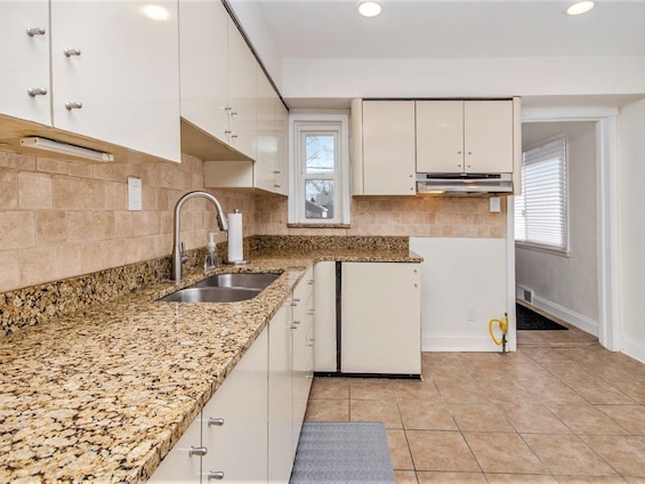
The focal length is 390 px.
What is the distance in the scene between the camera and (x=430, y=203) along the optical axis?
345 cm

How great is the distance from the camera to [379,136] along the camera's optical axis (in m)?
3.09

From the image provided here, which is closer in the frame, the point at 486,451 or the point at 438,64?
the point at 486,451

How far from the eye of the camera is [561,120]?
3.39 m

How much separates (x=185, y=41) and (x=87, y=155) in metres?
0.58

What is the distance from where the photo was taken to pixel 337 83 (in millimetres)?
3084

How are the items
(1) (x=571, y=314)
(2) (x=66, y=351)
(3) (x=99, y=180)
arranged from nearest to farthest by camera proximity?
(2) (x=66, y=351)
(3) (x=99, y=180)
(1) (x=571, y=314)

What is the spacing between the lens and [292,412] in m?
1.72

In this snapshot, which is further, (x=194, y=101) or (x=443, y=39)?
(x=443, y=39)

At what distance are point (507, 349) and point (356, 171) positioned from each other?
77.8 inches

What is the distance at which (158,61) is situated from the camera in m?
1.10

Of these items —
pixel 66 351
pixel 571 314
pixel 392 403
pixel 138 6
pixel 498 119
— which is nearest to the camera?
pixel 66 351

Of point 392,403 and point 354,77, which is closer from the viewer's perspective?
point 392,403

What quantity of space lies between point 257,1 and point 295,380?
2030 mm

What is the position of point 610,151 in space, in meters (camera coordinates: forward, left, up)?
(3.36, -2.40, 0.76)

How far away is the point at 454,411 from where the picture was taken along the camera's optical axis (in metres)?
2.36

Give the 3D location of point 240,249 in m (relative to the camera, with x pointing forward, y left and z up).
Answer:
(2.46, 0.52, -0.05)

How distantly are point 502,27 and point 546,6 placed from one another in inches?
11.2

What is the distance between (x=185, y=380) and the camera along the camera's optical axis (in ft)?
2.23

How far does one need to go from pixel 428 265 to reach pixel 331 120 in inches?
59.9

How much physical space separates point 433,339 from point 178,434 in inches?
125

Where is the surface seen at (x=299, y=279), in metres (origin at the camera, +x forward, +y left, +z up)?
(1.95, 0.11, -0.18)

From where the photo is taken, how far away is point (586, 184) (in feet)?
13.0
